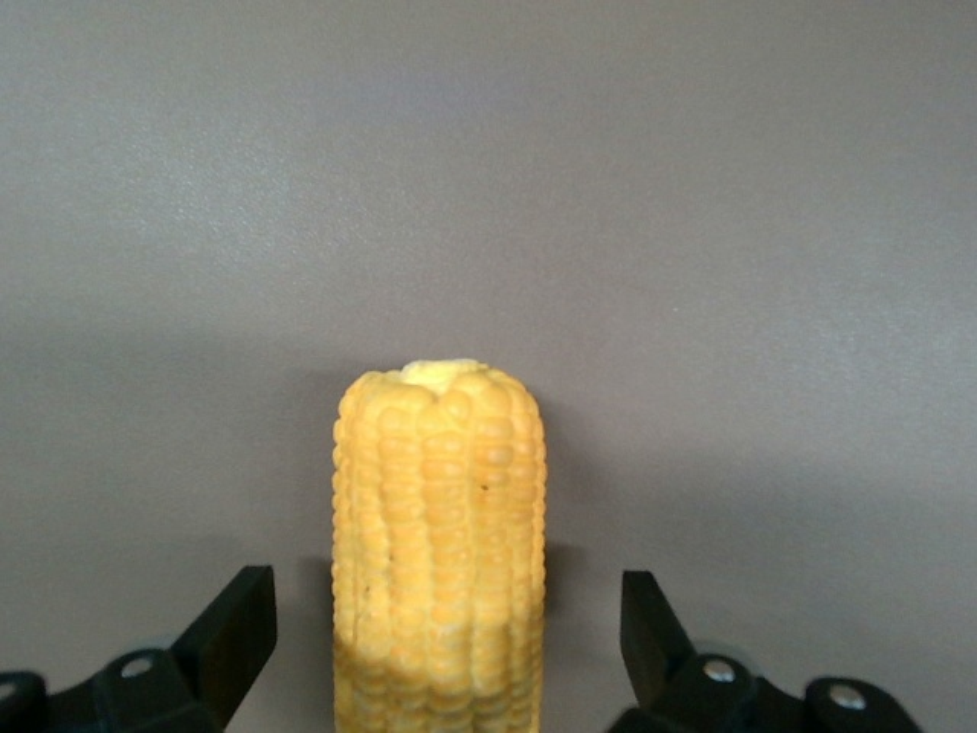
Query: Is the corn located at (440, 542) within a radius of 2 cm around the gripper fingertips?
Result: no
